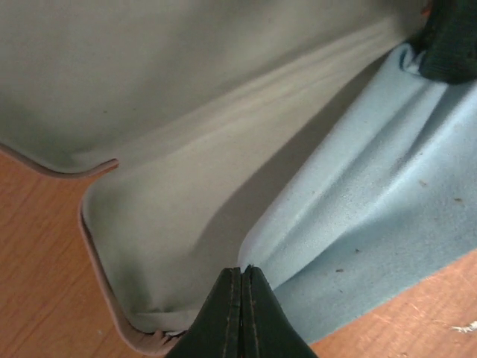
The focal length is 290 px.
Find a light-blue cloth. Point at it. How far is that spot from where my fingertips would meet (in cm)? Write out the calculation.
Where the fingertips would meet: pixel (240, 286), depth ≈ 9.5 cm
Light-blue cloth: pixel (376, 212), depth ≈ 10.0 cm
Ahead = object depth - fingertip depth = 10.0 - 9.5 = 0.5 cm
Right of the fingertips ≈ 4.7 cm
Down from the fingertips ≈ -2.3 cm
Total distance = sqrt(ahead^2 + right^2 + down^2) = sqrt(0.5^2 + 4.7^2 + (-2.3)^2) = 5.3 cm
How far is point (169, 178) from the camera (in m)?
0.121
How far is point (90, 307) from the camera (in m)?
0.125
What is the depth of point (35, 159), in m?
0.130
